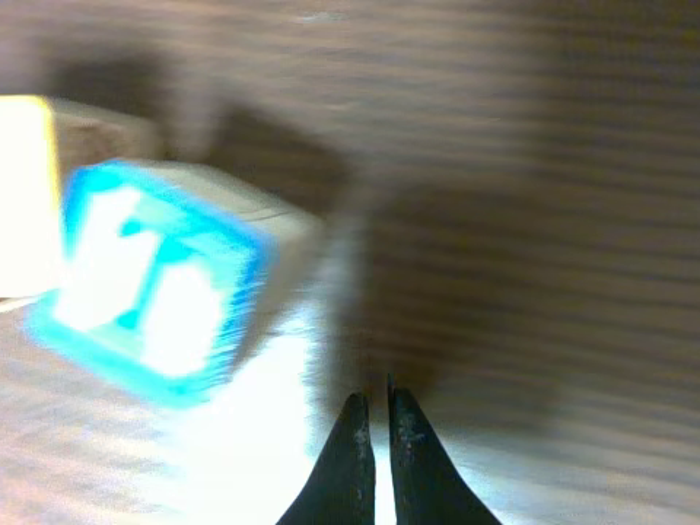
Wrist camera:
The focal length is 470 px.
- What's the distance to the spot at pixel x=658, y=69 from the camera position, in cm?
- 8 cm
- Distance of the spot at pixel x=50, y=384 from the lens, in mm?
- 115 mm
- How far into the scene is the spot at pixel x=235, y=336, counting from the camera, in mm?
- 77 mm
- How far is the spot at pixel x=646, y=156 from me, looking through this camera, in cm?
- 8 cm
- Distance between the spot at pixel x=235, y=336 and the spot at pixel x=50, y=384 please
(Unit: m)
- 0.07 m
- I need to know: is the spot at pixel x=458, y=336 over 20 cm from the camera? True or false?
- false
